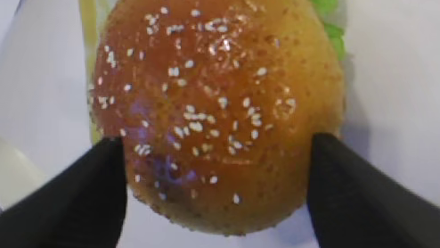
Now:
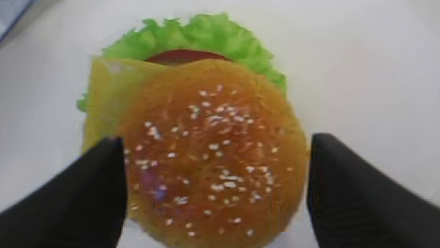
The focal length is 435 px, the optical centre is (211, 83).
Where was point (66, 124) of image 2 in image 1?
hidden
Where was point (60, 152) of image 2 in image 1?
hidden
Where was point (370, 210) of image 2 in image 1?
on the gripper
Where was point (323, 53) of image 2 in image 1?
out of view
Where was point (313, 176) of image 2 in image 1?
on the gripper
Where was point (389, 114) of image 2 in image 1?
out of view
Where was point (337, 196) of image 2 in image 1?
on the gripper
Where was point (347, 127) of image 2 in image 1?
out of view
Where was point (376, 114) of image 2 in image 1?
out of view
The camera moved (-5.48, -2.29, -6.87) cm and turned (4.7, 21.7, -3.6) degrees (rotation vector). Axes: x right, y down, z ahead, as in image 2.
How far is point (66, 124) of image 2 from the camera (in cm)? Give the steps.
Match in image 1: hidden, so can't triangulate
Depth ~ 28.0 cm
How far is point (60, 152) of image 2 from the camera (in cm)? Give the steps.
Match in image 1: hidden, so can't triangulate
Depth ~ 28.2 cm
